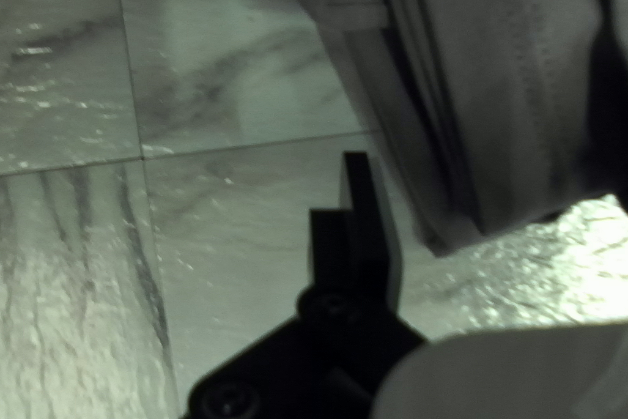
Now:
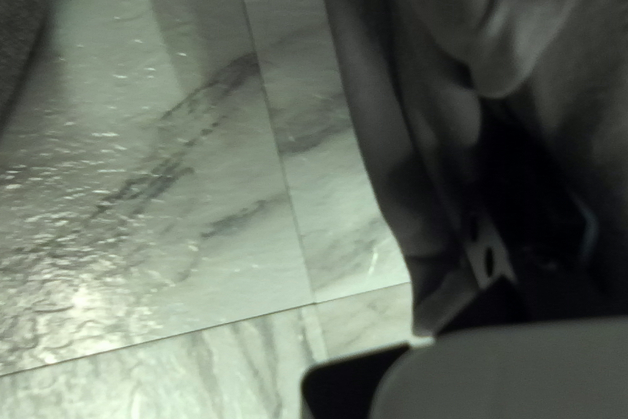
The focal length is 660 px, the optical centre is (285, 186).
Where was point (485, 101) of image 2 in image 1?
moved
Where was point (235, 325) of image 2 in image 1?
[45, 175]
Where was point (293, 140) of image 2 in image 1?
out of view
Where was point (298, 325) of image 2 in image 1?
[119, 183]
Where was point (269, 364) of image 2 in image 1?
[80, 227]
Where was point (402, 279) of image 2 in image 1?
[250, 140]
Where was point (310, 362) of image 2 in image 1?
[131, 229]
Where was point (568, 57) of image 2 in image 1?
out of view
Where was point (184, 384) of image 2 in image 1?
out of view
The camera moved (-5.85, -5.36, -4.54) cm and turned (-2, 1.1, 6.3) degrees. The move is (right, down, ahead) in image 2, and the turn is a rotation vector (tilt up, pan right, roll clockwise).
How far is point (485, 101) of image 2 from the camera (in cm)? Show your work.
Match in image 1: it moved, so can't triangulate
Depth ≈ 13.7 cm
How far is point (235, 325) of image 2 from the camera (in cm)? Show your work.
Match in image 1: (45, 175)
Lens distortion: small
With the camera's turn undone = (45, 175) rotated by (2, -1.1, -6.3) degrees = (29, 179)
Disparity in x = 29 - 235 = -206 px
Pixels from centre = 29 - 285 = -256 px
Depth = (focal length × move right - pixels from centre × move ahead) / disparity = (660 × (-5.85) - (-256) × (-4.54)) / (-206) = (-3861 - 1162.24) / (-206) = -5023.24 / (-206) = 24.4 cm
